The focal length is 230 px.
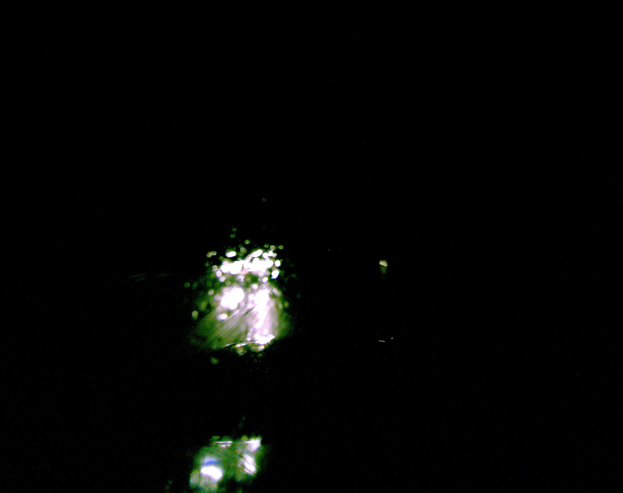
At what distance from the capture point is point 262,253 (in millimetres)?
12637

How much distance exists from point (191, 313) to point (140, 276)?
412 cm

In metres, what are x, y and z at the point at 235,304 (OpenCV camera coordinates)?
(-2.24, 1.63, 6.53)

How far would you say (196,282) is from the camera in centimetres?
1054

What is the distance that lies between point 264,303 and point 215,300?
1663 millimetres

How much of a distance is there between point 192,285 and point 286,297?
528cm

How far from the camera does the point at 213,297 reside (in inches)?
291

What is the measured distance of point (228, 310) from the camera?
5849mm

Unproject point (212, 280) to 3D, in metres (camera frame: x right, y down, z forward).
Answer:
(-5.16, 1.74, 11.66)

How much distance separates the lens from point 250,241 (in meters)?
12.7

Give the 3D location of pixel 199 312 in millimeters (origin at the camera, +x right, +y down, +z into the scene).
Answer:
(-2881, 1651, 5793)

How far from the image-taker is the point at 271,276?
1269cm

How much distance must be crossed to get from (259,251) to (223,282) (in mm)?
2556

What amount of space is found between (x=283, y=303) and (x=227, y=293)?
280 centimetres

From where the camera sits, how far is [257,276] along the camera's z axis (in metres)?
12.5

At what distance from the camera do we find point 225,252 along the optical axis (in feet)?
170

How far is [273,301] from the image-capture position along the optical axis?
6.85 metres
